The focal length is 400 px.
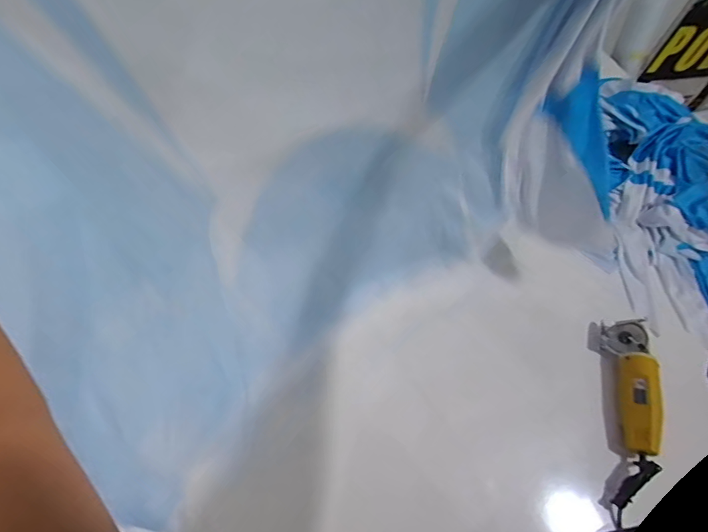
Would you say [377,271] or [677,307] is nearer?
[377,271]

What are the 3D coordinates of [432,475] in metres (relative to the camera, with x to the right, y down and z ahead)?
(0.127, 0.338, 0.653)

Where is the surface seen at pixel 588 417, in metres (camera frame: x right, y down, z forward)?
(0.430, 0.278, 0.738)

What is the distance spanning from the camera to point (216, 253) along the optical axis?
609 millimetres

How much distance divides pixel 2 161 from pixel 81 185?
0.08 m

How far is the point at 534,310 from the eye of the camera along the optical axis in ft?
2.74

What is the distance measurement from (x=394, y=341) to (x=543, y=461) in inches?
12.70

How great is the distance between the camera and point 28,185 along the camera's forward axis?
0.46 metres

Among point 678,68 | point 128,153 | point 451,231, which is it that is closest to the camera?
point 128,153

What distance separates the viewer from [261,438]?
616mm

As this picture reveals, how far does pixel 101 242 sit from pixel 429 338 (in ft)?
1.82

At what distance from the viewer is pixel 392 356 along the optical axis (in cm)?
72.9

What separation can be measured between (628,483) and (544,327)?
0.29 m

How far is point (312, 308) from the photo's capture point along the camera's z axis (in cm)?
68.7

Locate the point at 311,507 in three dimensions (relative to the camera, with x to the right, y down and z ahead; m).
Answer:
(-0.063, 0.357, 0.599)

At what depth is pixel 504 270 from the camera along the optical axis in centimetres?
89.8

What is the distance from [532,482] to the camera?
67.6cm

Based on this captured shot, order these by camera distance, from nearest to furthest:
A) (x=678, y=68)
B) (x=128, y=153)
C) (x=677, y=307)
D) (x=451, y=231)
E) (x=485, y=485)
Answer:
(x=128, y=153) < (x=485, y=485) < (x=451, y=231) < (x=677, y=307) < (x=678, y=68)

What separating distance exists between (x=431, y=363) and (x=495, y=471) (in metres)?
0.20

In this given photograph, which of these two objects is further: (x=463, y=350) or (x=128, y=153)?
(x=463, y=350)

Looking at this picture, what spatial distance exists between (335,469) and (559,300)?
572mm

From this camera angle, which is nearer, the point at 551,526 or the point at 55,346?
the point at 55,346

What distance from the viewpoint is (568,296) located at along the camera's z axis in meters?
0.86
